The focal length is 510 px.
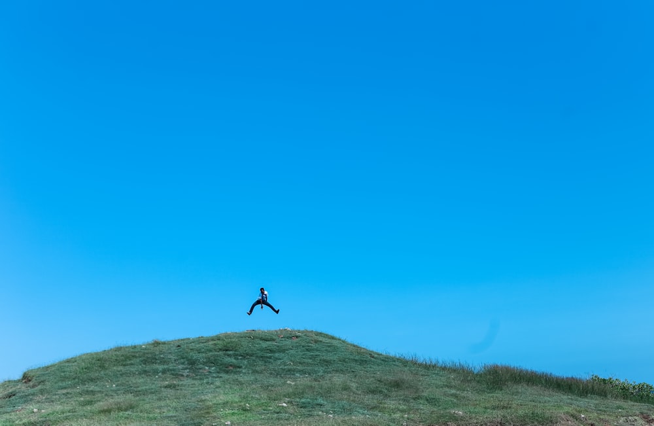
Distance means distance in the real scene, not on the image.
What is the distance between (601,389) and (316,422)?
20.6m

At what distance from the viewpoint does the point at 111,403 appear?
65.3 ft

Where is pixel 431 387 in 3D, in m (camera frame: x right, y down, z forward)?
(4.88, 8.12, 23.91)

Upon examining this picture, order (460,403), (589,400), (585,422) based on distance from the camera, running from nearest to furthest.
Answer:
(585,422) < (460,403) < (589,400)

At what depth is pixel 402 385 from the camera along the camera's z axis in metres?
23.6

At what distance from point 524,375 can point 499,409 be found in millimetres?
11980

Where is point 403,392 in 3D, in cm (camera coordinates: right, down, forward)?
(329, 776, 2217)

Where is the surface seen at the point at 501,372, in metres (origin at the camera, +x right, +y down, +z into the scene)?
(9.92, 9.01, 29.12)

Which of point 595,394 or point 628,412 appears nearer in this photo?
point 628,412

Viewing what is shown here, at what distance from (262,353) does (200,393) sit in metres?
9.46

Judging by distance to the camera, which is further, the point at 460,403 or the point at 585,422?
the point at 460,403

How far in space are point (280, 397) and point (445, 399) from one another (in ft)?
22.1

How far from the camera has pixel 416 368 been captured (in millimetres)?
29891

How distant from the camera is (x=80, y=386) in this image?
25578 mm

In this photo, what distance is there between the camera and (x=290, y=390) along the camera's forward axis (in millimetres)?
21047

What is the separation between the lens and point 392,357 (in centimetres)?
3294

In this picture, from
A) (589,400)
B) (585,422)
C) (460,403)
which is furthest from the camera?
(589,400)

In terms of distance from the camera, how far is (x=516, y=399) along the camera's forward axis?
22156mm

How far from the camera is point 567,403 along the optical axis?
22078mm

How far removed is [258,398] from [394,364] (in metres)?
13.2

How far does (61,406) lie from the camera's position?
2067cm

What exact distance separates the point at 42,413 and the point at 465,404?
16245 mm

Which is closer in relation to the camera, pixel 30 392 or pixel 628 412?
pixel 628 412
